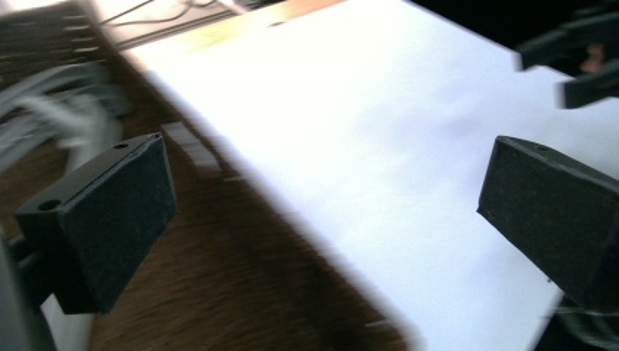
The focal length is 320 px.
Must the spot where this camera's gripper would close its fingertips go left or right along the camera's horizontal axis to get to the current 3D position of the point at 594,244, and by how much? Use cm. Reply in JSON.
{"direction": "right", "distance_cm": 5.1}

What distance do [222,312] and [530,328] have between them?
24.5 centimetres

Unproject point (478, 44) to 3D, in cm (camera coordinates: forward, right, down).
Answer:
(53.9, 28.8, -22.4)

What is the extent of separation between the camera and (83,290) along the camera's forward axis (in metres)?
0.06

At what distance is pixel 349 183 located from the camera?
328mm

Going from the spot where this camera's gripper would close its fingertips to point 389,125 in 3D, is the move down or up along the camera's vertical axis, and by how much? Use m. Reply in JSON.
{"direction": "up", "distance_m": 0.058}

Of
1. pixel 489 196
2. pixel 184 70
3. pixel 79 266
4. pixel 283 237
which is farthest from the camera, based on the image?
pixel 184 70

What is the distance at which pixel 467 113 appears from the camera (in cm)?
41.8

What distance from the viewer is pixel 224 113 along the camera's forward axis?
37.7 cm

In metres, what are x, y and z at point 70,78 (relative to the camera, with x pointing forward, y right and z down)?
(0.311, -0.236, -0.096)

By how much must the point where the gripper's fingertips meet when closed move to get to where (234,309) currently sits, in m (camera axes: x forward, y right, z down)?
(0.130, -0.061, 0.105)

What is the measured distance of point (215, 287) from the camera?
247 mm

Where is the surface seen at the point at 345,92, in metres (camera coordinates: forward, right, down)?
(0.421, 0.047, -0.110)

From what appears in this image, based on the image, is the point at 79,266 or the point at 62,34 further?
the point at 62,34

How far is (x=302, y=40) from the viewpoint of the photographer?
49.7 cm

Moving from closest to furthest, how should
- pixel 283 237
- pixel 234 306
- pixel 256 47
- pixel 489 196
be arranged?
pixel 489 196, pixel 283 237, pixel 234 306, pixel 256 47

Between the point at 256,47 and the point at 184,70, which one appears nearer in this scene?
the point at 184,70

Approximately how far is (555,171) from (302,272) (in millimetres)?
145

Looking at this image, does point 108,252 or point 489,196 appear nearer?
point 108,252

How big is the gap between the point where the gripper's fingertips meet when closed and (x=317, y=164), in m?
0.23

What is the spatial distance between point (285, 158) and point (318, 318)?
180 millimetres

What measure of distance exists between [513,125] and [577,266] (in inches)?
16.26

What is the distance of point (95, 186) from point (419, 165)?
333 mm

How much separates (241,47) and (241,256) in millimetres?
330

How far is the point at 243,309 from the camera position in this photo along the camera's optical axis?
23.8 centimetres

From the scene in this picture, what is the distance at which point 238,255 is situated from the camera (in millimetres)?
264

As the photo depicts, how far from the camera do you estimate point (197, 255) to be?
26.2 cm
